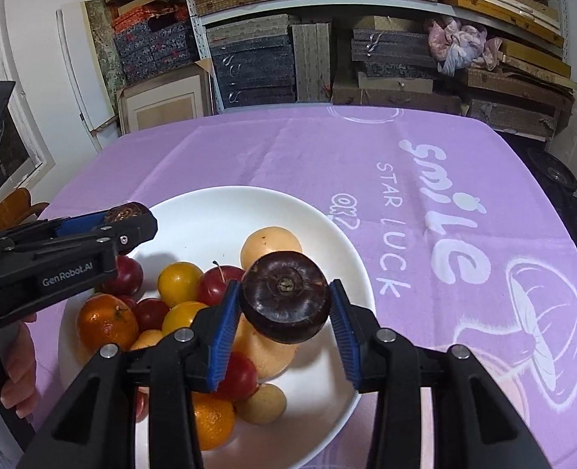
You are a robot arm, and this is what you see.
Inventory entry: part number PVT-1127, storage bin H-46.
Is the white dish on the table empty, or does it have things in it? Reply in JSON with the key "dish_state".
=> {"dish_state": "has things in it"}
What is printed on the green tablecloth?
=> The tablecloth is purple, not green, and it has white lettering such as "smile" and white drawings on it.
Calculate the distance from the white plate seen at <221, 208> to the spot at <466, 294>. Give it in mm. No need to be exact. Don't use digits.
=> Two hundred thirty-six millimetres.
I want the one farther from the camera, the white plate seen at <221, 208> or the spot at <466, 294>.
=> The white plate seen at <221, 208>.
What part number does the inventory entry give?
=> The part number is PVT-1127.
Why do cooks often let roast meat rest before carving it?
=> Resting helps the meat hold on to its juices, so less liquid runs out when it is cut.
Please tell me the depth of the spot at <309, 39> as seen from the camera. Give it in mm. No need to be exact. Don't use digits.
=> Eight hundred eighty-one millimetres.
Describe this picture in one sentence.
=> A black gripper with blue-padded fingers holds a dark, round, glossy object above a white dish of mixed fruit on a table with a purple cloth, with stacked boxes or cases on shelves behind.
